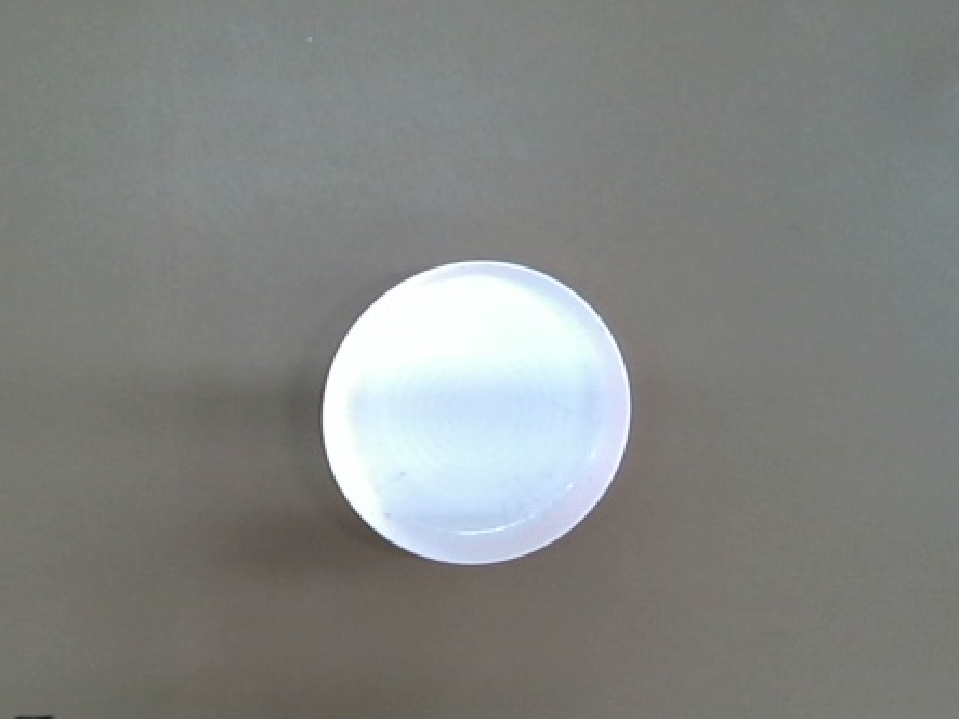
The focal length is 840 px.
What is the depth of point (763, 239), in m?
0.503
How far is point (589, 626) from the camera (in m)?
0.555
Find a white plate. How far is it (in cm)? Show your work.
Location: (479, 390)
Opposite edges: (367, 521), (586, 302)
Span in the image = sqrt((586 - 367)**2 + (521 - 302)**2) = 310 px
Real span ~ 18.6 cm
Distance = focal length * real span / span in the image = 840 * 18.6 / 310 = 50.4 cm
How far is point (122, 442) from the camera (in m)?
0.519
